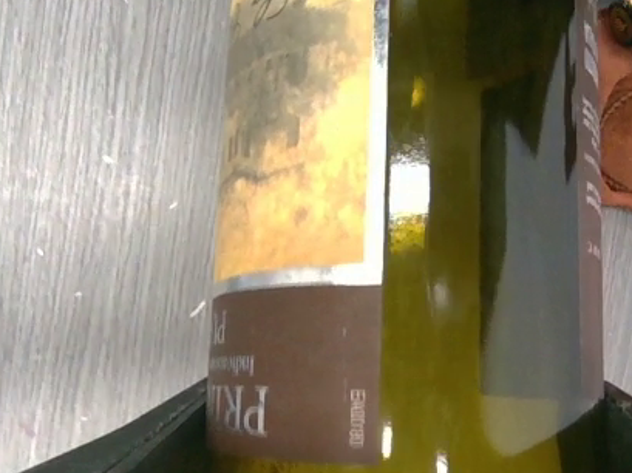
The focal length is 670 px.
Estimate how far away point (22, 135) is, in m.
0.281
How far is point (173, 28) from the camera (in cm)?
29.8
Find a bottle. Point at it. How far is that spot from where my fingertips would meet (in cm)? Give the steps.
Where the fingertips would meet: pixel (403, 394), depth ~ 14.9 cm
Bottle: pixel (404, 401), depth ~ 9.8 cm
Ahead = object depth - fingertip depth = 9.8 - 14.9 = -5.1 cm
Right of the fingertips ~ 0.1 cm
Down from the fingertips ~ -0.5 cm
Distance = sqrt(ahead**2 + right**2 + down**2) = sqrt((-5.1)**2 + 0.1**2 + (-0.5)**2) = 5.1 cm
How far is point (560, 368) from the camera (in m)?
0.110
